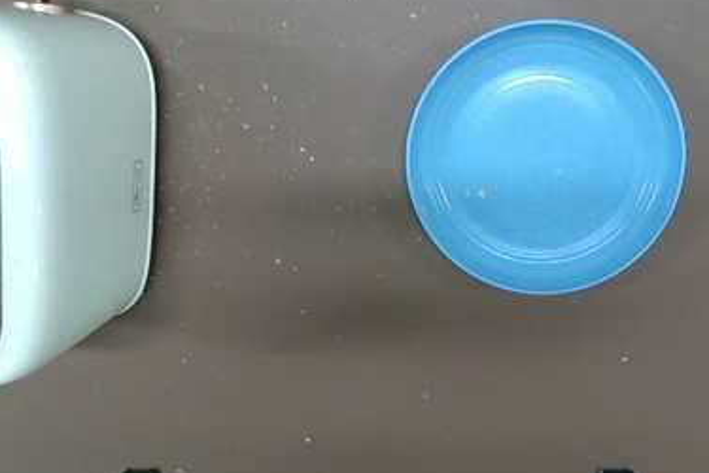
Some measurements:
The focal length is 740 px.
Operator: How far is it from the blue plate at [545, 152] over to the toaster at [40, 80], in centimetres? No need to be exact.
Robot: about 33 centimeters
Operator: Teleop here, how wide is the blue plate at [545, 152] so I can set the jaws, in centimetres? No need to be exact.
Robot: about 20 centimeters
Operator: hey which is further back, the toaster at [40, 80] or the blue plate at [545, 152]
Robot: the blue plate
